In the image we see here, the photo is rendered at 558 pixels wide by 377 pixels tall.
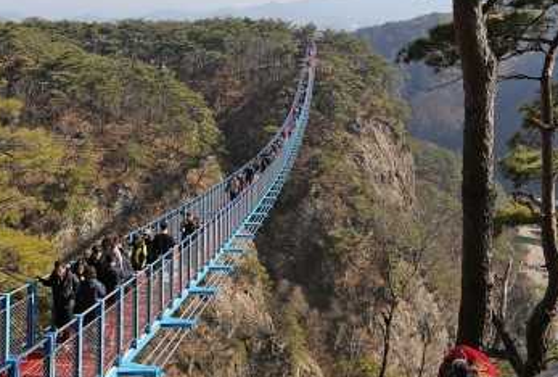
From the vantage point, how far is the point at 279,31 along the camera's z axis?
39.4m

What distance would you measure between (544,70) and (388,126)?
24.7 m

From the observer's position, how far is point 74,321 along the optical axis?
15.9 feet

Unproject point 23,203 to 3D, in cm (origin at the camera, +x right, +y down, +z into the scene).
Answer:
(-372, 23, 1110)

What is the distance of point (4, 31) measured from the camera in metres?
28.5

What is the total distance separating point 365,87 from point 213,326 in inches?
676

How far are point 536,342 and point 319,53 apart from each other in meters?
30.0

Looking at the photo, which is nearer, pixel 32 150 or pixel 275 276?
pixel 32 150

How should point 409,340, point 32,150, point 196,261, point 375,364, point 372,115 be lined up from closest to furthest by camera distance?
point 196,261
point 32,150
point 375,364
point 409,340
point 372,115

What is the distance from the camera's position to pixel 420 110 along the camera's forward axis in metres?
67.3

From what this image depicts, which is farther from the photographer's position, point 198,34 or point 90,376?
point 198,34

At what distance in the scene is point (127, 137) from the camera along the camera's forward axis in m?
26.0

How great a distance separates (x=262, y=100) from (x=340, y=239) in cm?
928

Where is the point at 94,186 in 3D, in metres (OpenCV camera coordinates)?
(-5.37, -0.07, 22.27)

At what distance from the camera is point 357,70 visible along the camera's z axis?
35.6m

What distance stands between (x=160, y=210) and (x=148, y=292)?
1736 cm

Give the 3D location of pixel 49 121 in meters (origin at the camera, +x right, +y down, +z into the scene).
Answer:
(-7.79, -2.25, 25.70)

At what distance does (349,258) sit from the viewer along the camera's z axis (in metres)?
25.4

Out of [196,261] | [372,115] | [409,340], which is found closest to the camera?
[196,261]

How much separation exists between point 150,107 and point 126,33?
33.7 ft

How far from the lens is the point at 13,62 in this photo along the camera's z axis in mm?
26684

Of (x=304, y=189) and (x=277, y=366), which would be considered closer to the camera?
(x=277, y=366)

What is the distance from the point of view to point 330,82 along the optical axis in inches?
1309
